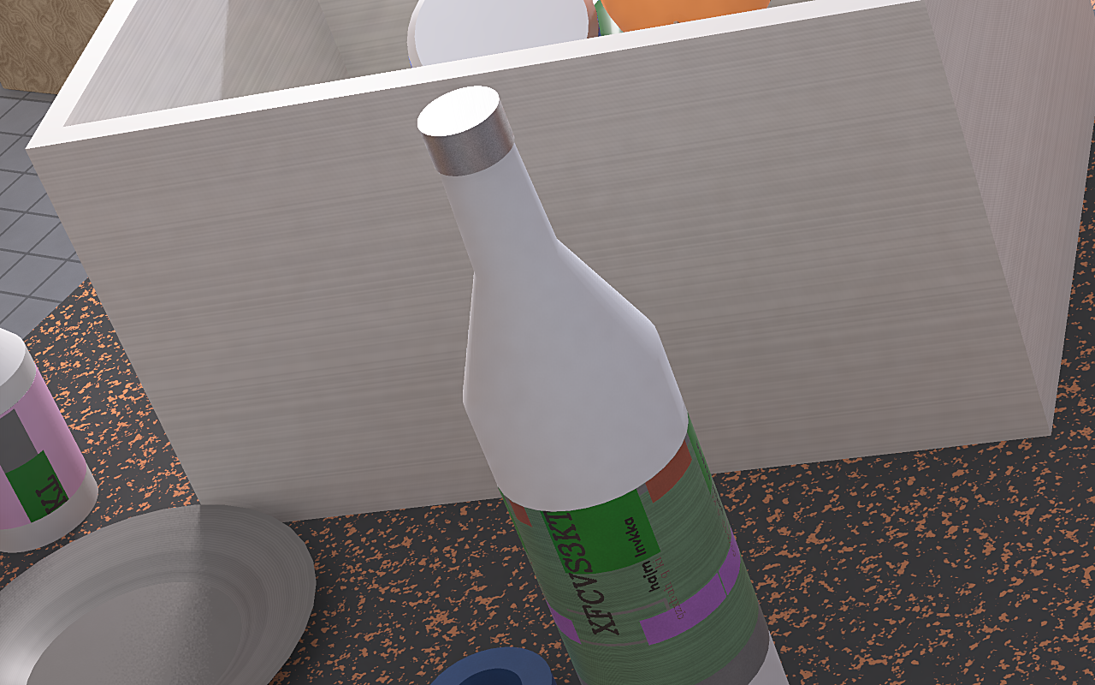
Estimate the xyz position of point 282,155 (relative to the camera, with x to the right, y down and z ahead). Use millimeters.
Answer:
(-112, -79, 1308)

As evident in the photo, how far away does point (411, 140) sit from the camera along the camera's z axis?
1289mm

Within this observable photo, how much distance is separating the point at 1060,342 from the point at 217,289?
0.370m

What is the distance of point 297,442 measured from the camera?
1.409 metres

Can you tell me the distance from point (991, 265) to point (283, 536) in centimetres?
35.3

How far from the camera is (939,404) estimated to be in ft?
4.317

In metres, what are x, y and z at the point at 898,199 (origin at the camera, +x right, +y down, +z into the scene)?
(0.142, -0.058, 1.255)

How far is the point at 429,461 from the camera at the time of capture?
139.9 centimetres

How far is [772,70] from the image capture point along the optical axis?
1229 millimetres

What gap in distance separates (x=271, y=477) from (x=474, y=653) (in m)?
0.181

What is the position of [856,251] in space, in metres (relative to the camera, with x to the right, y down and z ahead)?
(0.127, -0.038, 1.275)

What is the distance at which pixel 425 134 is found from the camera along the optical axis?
106.5 cm

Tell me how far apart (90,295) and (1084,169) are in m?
0.546

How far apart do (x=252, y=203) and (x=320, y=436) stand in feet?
0.424

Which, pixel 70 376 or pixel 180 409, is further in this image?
pixel 70 376

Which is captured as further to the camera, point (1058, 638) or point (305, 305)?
point (305, 305)

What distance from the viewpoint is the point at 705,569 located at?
115.5 centimetres

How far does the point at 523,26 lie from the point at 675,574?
1.032 feet

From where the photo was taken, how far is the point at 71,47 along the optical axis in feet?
10.493

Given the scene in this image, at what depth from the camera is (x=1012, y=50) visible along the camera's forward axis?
4.384 feet

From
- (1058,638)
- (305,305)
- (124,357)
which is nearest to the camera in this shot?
(1058,638)

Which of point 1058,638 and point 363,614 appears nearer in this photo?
point 1058,638

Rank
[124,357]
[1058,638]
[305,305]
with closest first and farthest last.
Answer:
[1058,638]
[305,305]
[124,357]
